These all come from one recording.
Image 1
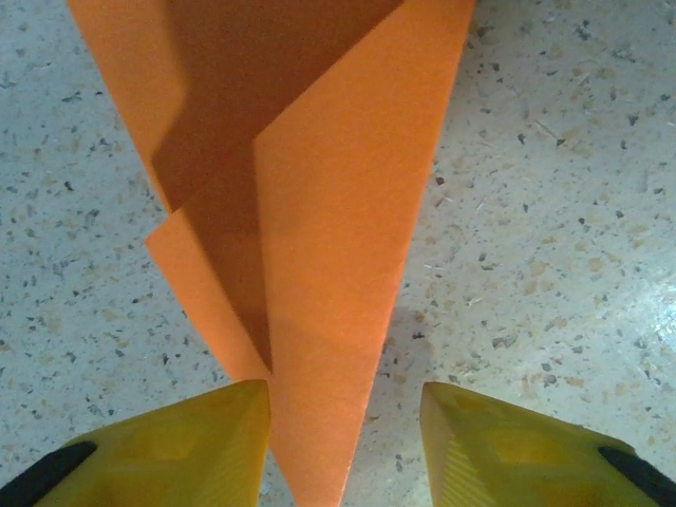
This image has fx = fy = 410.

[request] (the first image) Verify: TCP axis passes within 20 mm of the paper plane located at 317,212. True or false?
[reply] False.
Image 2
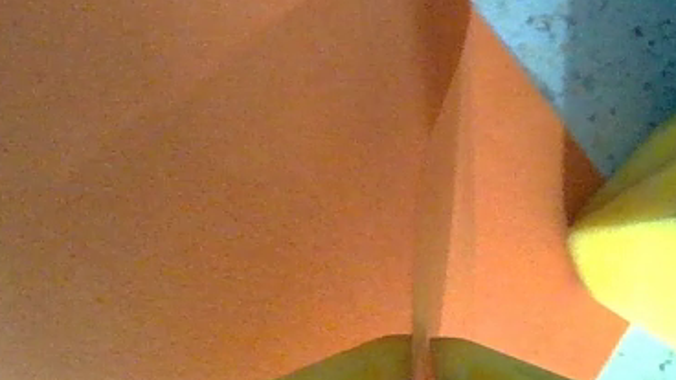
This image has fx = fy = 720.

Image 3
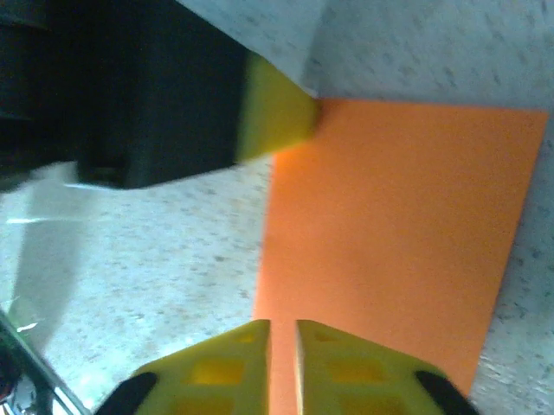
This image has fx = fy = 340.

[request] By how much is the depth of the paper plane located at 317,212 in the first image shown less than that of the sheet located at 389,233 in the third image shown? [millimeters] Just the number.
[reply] 23
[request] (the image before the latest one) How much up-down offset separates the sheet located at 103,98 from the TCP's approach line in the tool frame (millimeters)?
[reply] up by 30
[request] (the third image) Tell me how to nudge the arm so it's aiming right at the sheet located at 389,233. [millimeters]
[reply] right by 42; up by 6
